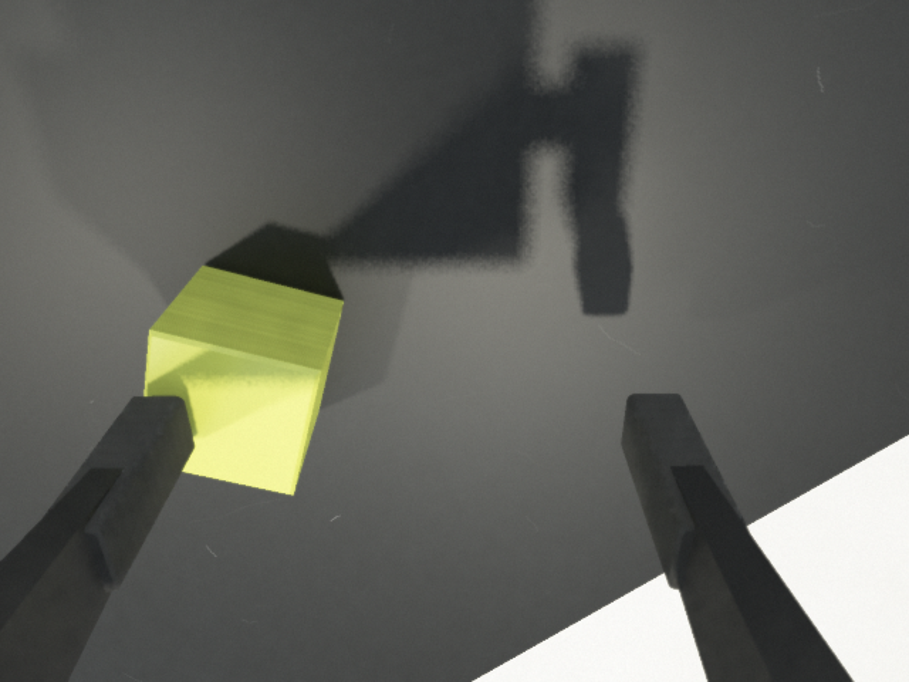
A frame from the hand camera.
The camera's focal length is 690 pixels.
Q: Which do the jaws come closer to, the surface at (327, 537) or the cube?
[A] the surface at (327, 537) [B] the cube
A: [B]
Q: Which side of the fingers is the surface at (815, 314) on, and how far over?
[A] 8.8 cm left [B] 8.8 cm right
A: [B]
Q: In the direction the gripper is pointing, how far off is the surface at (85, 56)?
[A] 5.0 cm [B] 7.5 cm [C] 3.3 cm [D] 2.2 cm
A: [C]
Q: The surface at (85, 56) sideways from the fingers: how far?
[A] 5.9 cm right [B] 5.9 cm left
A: [B]
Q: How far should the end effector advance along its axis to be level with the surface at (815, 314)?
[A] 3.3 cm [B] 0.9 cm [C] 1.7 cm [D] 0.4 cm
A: [A]
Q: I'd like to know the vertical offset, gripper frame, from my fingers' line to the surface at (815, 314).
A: 0.5 cm up
